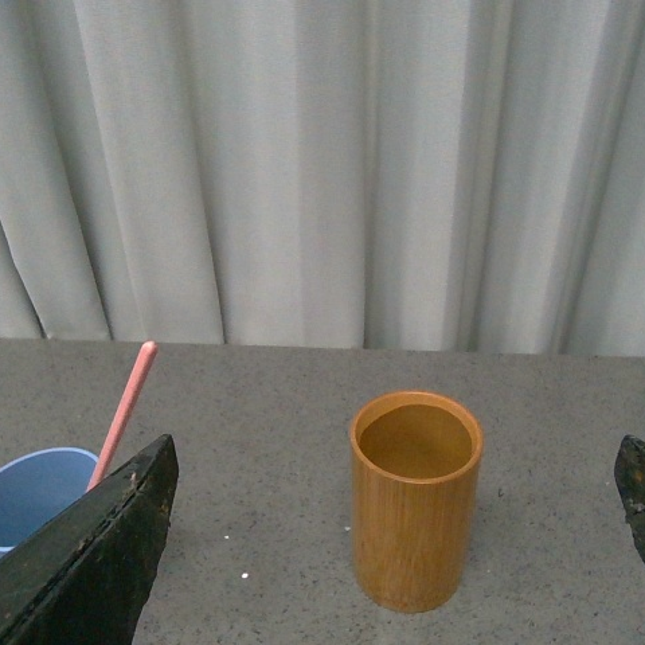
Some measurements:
Operator: Before I do anything, I need to know how wide the smooth orange-brown bamboo cylinder holder located at (417, 444) is. Use millimetres.
Robot: 73
Operator: The blue cup located at (38, 484) — depth? Use millimetres.
Robot: 354
Operator: Determine the length of the smooth orange-brown bamboo cylinder holder located at (417, 444). Use millimetres.
Robot: 148
Operator: How far back from the lens is the smooth orange-brown bamboo cylinder holder located at (417, 444)? Use millimetres.
Robot: 375
